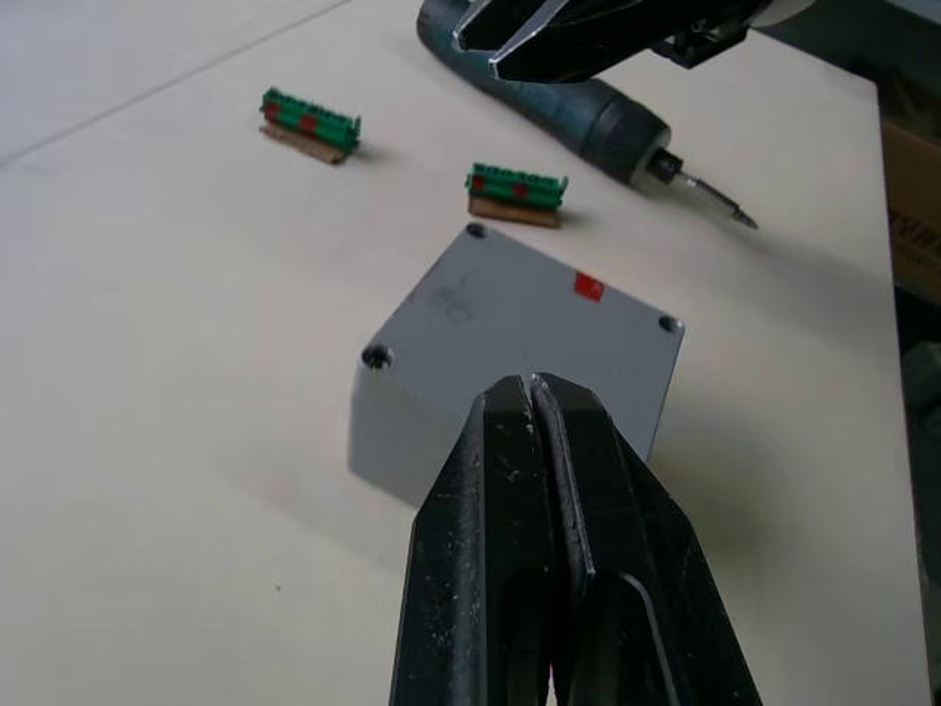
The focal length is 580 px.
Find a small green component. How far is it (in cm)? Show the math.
Location: (491, 183)
Edges: (466, 179), (562, 194)
Size in the image = √((562 − 466)² + (194 − 179)²) = 97 px
Physical size ≈ 4.8 cm
Distance = focal length × physical size ÷ size in the image = 580 × 4.8 ÷ 97 = 28.7 cm
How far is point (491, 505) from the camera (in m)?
0.063
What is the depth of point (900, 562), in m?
0.216
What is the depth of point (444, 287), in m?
0.169
